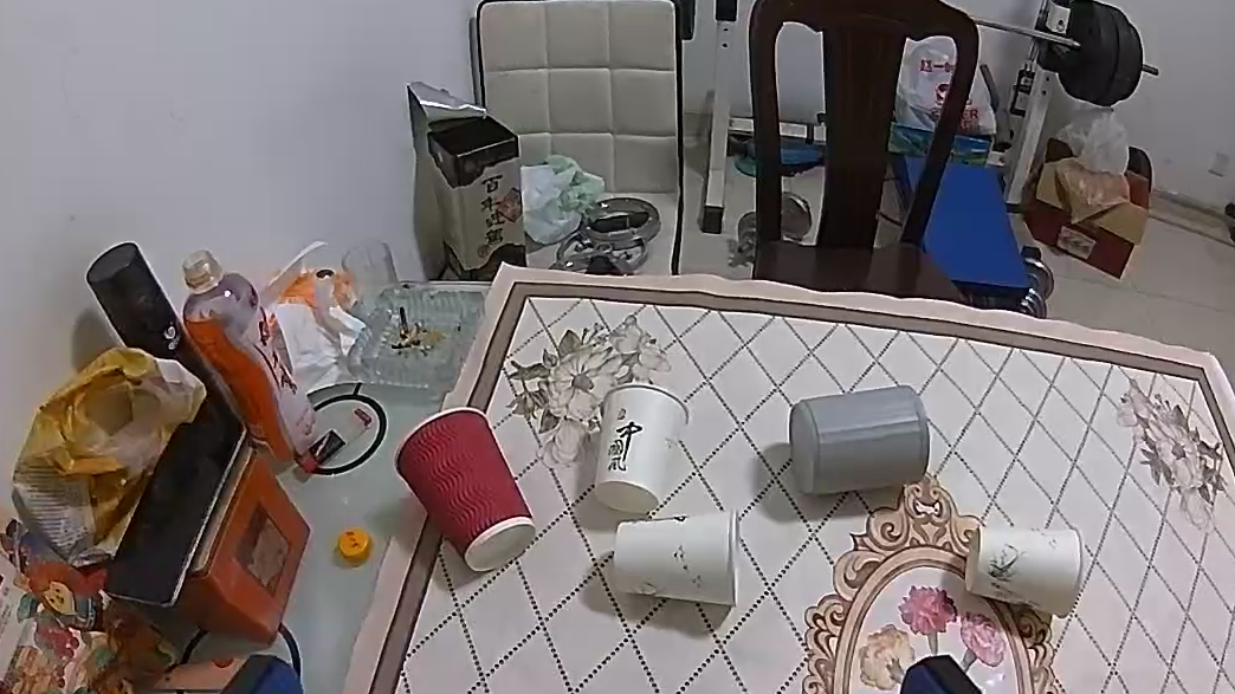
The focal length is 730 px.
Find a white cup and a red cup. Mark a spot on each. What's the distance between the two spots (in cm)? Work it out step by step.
White cup: at (646, 417), depth ≈ 58.1 cm
Red cup: at (448, 460), depth ≈ 55.2 cm
Difference in the image plane ≈ 15.7 cm
Depth difference = 58.1 - 55.2 = 2.9 cm
Distance = √(difference in the image plane² + depth difference²) = √(15.7² + 2.9²) = 16.0 cm
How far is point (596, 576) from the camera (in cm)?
56.7
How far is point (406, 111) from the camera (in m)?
1.068
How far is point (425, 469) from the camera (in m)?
0.555
